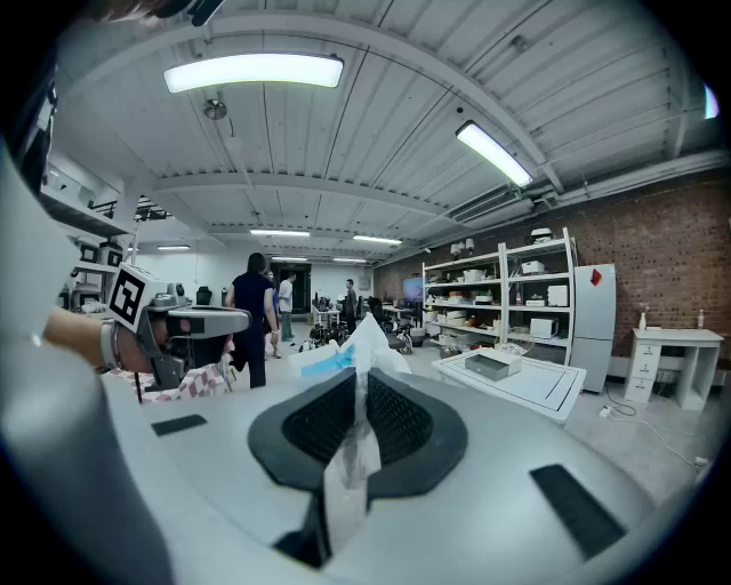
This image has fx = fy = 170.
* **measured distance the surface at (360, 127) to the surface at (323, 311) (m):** 3.9
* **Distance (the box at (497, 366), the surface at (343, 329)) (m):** 3.4
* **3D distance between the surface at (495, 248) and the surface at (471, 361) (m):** 3.0
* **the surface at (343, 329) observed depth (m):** 3.9
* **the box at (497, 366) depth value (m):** 0.8
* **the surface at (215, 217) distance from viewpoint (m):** 2.9
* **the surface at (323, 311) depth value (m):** 4.4
